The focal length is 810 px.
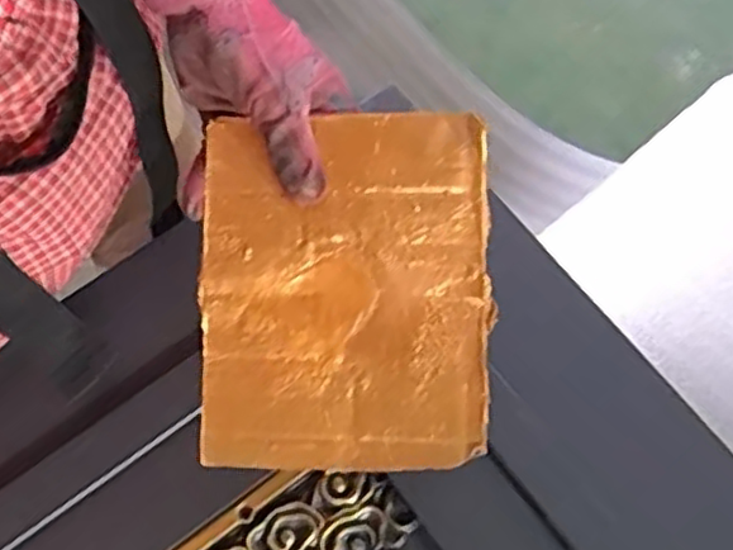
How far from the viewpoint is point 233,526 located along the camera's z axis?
0.503 m

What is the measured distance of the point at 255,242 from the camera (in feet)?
1.310

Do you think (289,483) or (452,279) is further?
(289,483)

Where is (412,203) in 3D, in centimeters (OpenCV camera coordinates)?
(2.2, -3.5, 40.2)

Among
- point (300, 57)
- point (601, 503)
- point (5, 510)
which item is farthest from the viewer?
point (5, 510)

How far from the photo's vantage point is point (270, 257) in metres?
0.399

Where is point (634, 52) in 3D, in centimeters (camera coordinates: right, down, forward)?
(48.2, -40.3, 150.7)

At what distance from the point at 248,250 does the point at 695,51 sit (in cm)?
130.7

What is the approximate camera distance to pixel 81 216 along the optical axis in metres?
0.416

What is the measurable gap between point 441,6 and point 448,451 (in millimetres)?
1394

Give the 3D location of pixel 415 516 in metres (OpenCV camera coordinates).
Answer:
(0.029, 0.147, 0.508)

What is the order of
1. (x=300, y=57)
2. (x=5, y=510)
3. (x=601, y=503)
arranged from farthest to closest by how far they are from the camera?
1. (x=5, y=510)
2. (x=601, y=503)
3. (x=300, y=57)

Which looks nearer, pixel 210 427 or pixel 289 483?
pixel 210 427

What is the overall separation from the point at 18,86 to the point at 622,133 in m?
1.334

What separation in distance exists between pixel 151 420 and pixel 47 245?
325 millimetres

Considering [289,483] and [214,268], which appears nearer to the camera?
[214,268]

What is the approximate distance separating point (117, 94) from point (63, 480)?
38.5cm

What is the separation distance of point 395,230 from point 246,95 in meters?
0.097

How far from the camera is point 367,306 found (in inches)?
15.83

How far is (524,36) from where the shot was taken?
159.0 cm

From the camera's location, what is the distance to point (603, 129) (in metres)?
1.525

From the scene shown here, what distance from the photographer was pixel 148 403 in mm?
701

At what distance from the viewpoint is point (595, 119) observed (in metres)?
1.527
